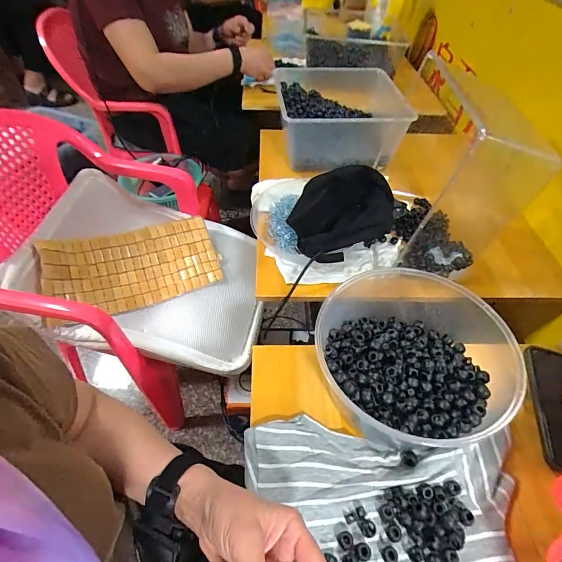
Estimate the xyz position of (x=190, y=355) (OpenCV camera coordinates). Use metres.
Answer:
(-0.181, 0.150, 0.712)

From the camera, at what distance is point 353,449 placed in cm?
41.5

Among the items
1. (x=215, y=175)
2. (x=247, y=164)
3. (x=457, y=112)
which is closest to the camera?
(x=457, y=112)

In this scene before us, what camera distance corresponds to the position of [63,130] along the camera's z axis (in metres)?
0.842

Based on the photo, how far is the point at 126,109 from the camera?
1103 mm

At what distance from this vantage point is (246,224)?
60.79 inches

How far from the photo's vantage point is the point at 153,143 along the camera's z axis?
4.152 feet

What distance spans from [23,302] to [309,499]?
0.543m

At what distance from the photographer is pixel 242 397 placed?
0.801 m

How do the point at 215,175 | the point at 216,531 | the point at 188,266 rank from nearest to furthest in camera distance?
the point at 216,531, the point at 188,266, the point at 215,175

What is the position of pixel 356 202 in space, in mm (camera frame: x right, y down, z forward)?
(130, -136, 614)

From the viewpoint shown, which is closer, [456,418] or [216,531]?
[216,531]

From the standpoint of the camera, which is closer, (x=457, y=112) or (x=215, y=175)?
(x=457, y=112)

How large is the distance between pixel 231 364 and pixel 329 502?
0.372 meters

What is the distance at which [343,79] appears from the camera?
99.4 cm

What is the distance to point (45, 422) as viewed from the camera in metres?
0.293

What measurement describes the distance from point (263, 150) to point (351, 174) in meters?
0.540

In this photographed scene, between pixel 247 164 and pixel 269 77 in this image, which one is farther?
pixel 247 164

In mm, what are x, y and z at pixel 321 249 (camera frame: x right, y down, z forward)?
(69, -53, 601)

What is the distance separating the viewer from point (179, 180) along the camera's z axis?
88.4 centimetres

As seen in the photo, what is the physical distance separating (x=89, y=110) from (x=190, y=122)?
1.769 m

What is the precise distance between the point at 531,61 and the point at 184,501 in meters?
1.270

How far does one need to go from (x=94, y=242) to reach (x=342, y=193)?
22.14 inches
